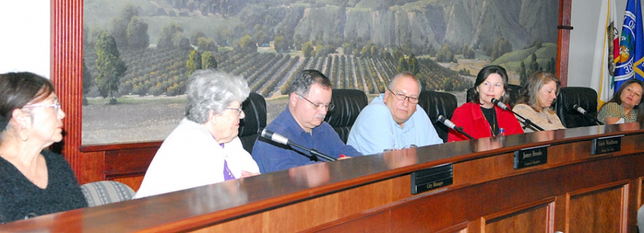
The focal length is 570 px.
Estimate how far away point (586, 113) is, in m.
3.68
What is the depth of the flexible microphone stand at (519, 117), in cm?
314.3
